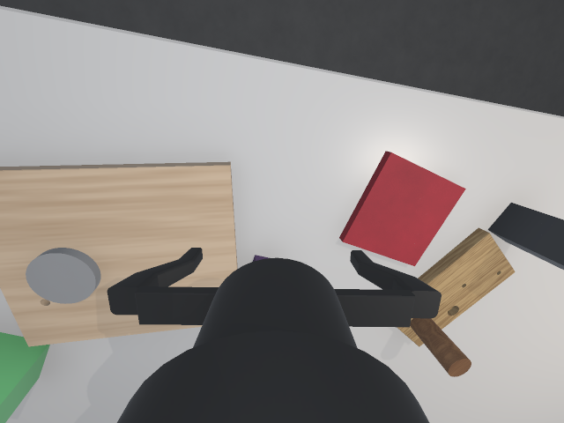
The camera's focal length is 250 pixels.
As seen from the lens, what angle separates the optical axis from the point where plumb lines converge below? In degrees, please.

23 degrees.

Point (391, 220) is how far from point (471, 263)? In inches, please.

4.3 inches.

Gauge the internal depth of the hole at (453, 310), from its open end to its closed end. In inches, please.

0.3 inches.

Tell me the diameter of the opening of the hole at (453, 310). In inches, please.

0.6 inches.

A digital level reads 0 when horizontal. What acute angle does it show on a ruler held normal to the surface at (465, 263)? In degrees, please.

90 degrees.

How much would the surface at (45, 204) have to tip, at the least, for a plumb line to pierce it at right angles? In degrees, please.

0 degrees.

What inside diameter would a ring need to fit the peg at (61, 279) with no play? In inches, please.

1.8 inches.

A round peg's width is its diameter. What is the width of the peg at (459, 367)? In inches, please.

0.9 inches.

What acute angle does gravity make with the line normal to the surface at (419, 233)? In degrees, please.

0 degrees.

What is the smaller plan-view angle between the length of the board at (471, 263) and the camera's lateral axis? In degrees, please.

44 degrees.

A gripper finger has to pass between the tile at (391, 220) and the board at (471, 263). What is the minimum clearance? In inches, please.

1.0 inches.

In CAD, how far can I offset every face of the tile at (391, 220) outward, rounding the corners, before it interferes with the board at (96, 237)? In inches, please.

3.8 inches.

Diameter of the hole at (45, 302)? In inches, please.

0.3 inches.

